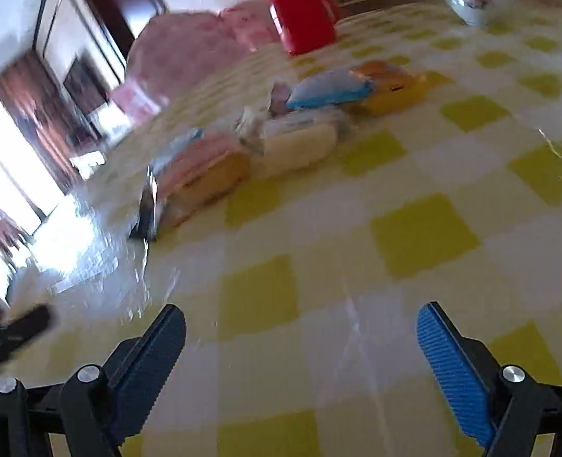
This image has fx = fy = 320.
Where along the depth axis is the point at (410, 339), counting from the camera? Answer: 0.140 m
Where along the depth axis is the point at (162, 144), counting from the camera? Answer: 0.600 m
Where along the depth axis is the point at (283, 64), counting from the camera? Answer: 0.664 m
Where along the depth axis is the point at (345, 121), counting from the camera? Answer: 0.273 m
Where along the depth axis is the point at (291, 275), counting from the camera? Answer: 0.206 m
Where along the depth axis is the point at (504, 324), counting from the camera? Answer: 0.119 m
